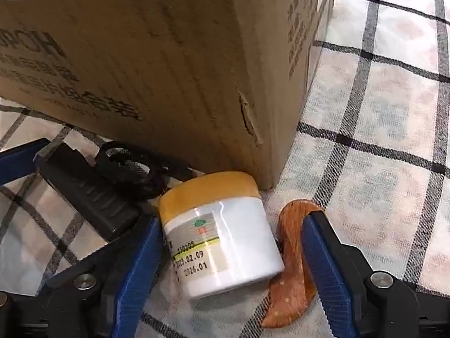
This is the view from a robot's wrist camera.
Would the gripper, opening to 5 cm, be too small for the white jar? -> nope
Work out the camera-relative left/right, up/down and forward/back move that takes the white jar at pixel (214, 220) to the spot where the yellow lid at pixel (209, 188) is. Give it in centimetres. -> 0.2 left, 1.0 up, 0.8 forward
